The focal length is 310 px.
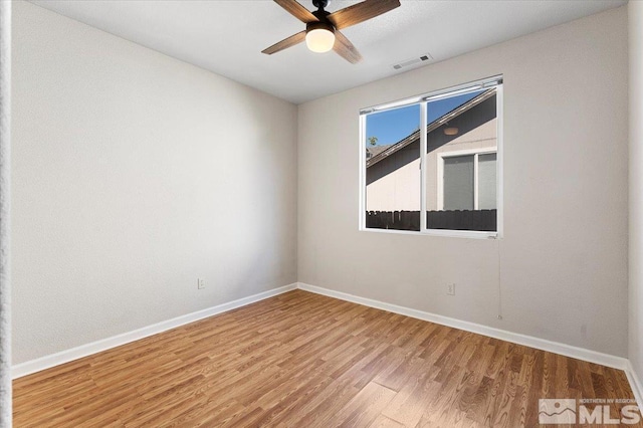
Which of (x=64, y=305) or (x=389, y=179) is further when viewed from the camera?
(x=389, y=179)

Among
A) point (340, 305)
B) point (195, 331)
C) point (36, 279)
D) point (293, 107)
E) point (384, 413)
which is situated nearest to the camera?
point (384, 413)

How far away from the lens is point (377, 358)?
2643 millimetres

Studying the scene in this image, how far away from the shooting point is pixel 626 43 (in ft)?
8.00

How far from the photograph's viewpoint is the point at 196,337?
304 centimetres

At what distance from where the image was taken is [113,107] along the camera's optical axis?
2.84 m

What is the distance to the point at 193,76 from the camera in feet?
11.3

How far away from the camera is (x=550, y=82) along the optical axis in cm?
274

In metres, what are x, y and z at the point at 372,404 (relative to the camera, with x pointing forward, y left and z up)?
(2.05, -0.34, -1.28)

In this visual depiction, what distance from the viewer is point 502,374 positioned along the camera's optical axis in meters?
2.38

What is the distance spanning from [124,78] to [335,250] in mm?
3106

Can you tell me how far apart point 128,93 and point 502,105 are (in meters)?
3.64

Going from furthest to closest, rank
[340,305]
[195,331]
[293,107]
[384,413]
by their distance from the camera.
[293,107] → [340,305] → [195,331] → [384,413]

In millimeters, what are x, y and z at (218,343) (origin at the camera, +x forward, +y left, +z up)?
(2912, 982, -1231)

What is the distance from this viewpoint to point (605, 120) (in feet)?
8.25

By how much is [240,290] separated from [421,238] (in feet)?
7.73

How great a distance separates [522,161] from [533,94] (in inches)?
23.9

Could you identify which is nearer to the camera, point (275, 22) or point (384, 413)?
point (384, 413)

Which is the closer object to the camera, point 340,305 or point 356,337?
point 356,337

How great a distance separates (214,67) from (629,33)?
3825mm

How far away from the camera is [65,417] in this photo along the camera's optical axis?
192cm

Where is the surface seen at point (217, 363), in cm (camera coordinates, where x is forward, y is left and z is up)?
(255, 87, -125)

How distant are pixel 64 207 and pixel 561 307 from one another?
4.38 meters
